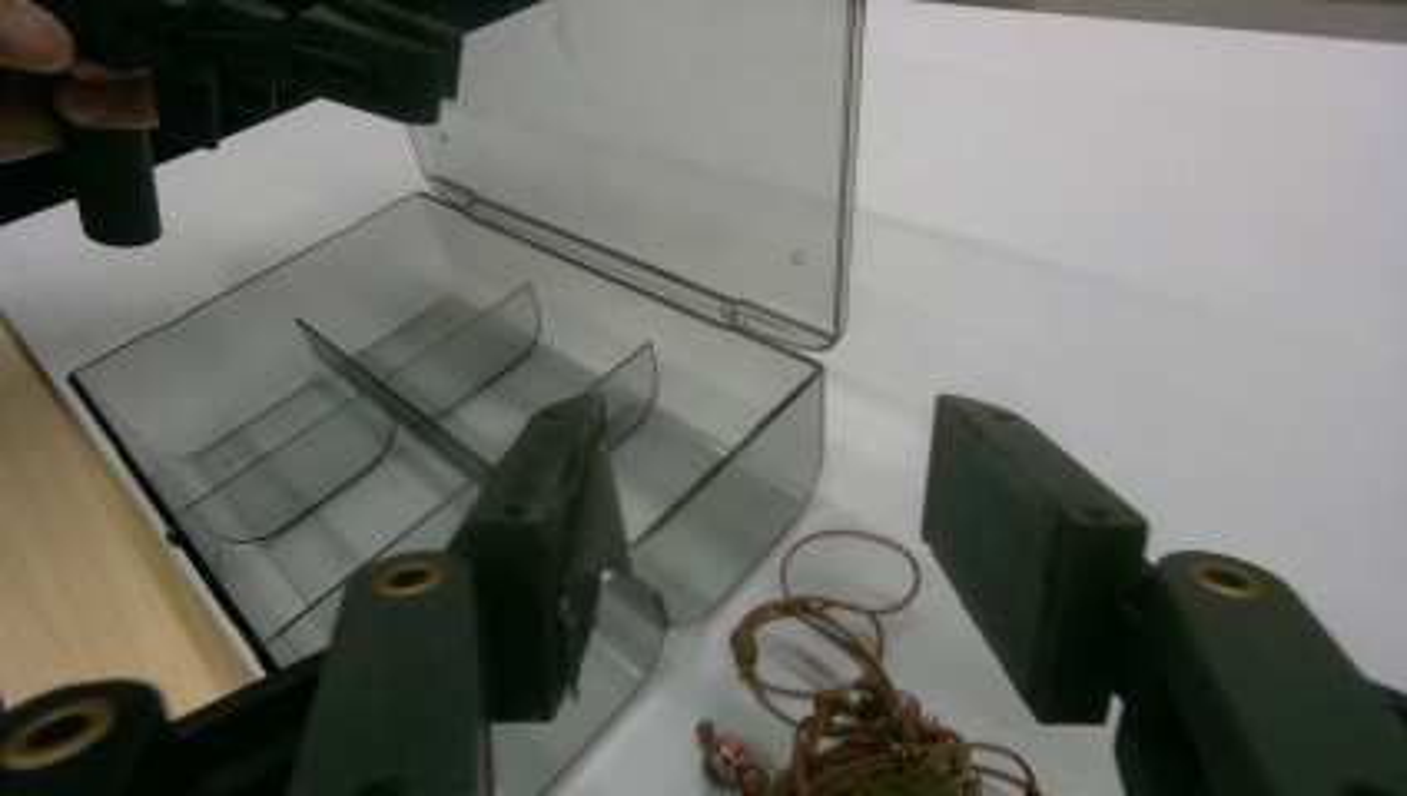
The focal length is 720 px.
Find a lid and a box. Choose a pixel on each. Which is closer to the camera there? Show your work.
Lid: pixel (711, 203), depth: about 17.9 cm
Box: pixel (612, 257), depth: about 21.1 cm
Compare the depths: 17.9 < 21.1
Closer: lid
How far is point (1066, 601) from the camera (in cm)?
6.7
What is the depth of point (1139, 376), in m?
0.212
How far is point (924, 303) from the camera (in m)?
0.249
